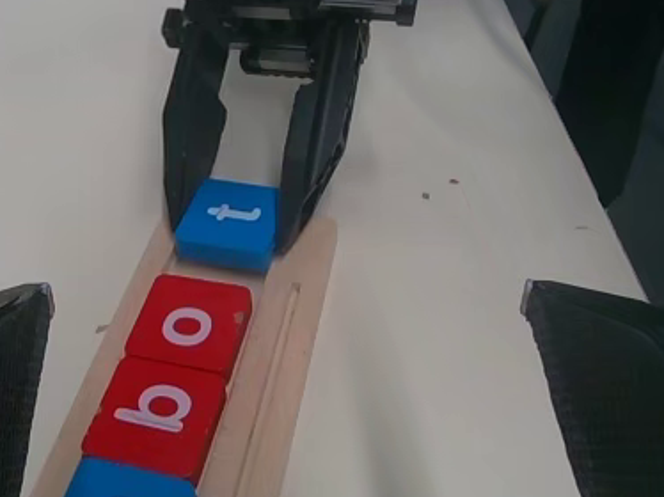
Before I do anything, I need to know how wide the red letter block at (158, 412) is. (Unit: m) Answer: I'd say 0.031m.
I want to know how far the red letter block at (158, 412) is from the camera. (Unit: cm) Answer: About 17.9cm from the camera.
